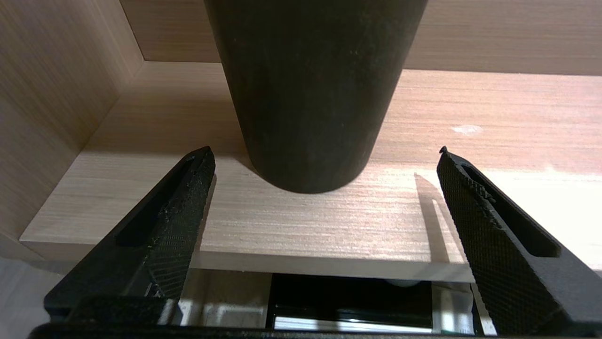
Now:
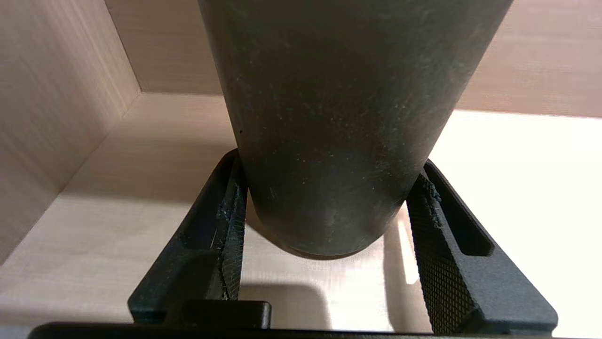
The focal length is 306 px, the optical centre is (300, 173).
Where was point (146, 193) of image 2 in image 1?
[159, 148]
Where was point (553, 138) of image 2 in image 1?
[527, 93]
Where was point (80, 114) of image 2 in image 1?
[93, 79]
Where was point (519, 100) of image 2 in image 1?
[498, 59]
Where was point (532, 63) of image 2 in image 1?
[509, 23]
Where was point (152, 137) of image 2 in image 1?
[159, 101]
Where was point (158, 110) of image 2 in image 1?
[162, 78]
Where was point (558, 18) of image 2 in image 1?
out of view
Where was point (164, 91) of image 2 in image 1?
[166, 60]
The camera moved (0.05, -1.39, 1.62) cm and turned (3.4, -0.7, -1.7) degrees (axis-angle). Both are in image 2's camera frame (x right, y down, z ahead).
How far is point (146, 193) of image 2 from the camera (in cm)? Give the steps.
Same point in image 1: (159, 148)
Lens distortion: small
Corrected for the turn = (159, 148) rotated by (-3.4, 0.7, 1.7) degrees = (165, 162)
Shift in y = 162 - 193 = -31 px
Pixels from centre = 162 - 173 = -11 px
Depth = (focal length × move down - pixels from centre × move ahead) / shift = (306 × (-1.39) - (-11) × 1.62) / (-31) = (-425.34 - (-17.82)) / (-31) = -407.52 / (-31) = 13.1 cm
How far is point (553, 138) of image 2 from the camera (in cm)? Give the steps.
Same point in image 1: (527, 93)
Lens distortion: small
Corrected for the turn = (527, 93) rotated by (-3.4, 0.7, 1.7) degrees = (532, 118)
Shift in x = 532 - 553 = -21 px
Pixels from centre = 532 - 300 = 232 px
Depth = (focal length × move right - pixels from centre × move ahead) / shift = (306 × 0.05 - 232 × 1.62) / (-21) = (15.3 - 375.84) / (-21) = -360.54 / (-21) = 17.2 cm
